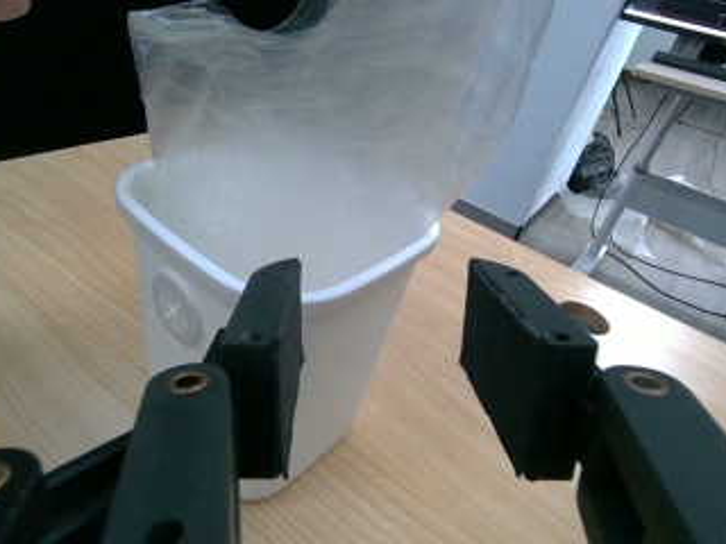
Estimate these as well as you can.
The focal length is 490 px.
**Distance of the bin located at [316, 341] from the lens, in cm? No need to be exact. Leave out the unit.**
19

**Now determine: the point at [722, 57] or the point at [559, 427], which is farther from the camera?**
point at [722, 57]

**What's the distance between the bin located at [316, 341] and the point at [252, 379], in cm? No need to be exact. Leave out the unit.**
12

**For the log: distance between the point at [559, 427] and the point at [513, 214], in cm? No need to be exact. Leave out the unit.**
195

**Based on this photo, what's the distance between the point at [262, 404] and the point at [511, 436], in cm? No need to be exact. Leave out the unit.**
4

